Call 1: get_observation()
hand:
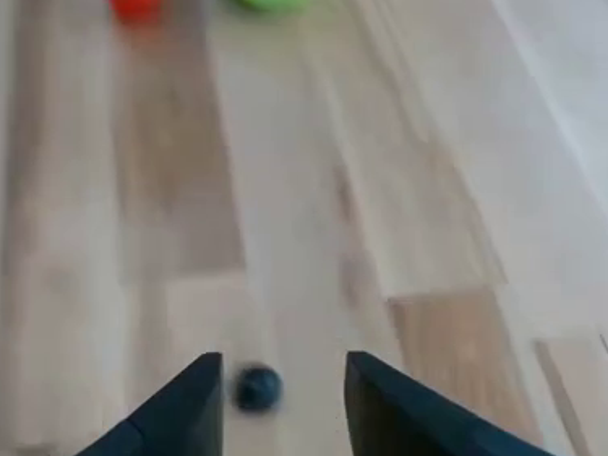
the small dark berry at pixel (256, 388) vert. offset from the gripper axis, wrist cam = down: 2.8cm
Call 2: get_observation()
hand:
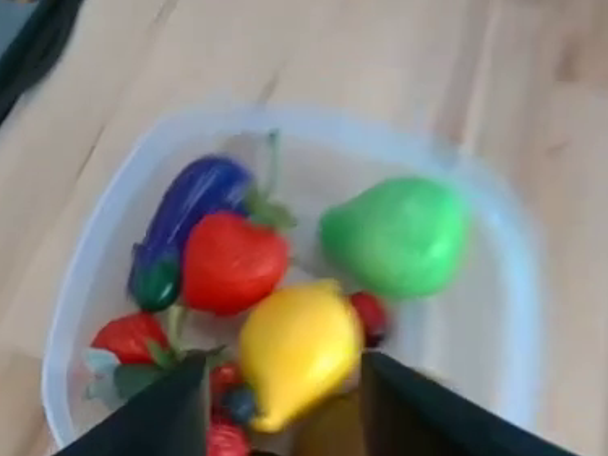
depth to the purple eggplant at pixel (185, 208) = 20.7cm
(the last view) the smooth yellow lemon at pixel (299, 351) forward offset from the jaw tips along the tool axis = 6.5cm
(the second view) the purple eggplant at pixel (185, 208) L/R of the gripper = left
